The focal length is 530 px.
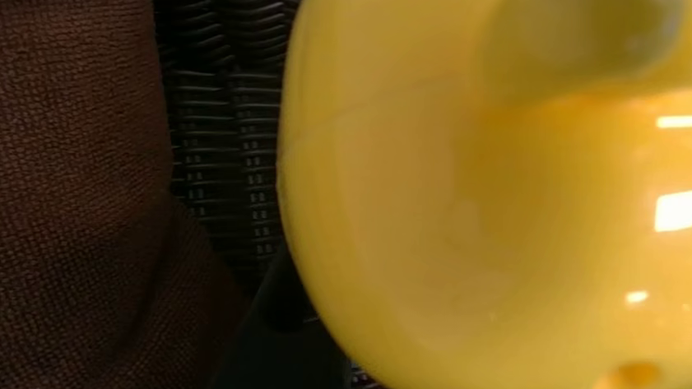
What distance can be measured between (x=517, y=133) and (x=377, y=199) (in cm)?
1.8

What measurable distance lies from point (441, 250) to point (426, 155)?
0.036 ft

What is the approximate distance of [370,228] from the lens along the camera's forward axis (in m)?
0.063

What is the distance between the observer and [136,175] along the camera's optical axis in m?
0.126

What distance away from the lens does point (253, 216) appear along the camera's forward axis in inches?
7.59

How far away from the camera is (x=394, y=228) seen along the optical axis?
6.2cm

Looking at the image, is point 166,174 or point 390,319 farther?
point 166,174

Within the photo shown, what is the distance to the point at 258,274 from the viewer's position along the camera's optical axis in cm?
19.0

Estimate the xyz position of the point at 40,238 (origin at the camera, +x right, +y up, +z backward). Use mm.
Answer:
(-59, -9, -109)

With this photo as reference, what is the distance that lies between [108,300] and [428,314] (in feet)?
0.280

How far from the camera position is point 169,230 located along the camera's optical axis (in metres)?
0.144

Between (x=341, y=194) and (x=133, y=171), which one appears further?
(x=133, y=171)

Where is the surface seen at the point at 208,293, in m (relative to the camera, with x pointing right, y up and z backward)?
(-0.036, -0.026, -0.148)

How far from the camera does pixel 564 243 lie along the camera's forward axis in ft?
0.183

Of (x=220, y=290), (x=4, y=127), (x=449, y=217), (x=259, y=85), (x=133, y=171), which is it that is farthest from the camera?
(x=259, y=85)

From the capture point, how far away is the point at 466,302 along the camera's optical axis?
0.060 meters

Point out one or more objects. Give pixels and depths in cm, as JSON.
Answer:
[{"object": "yellow duck toy", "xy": [557, 161], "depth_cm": 5.5}, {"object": "folded brown towel", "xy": [21, 187], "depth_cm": 10.6}]
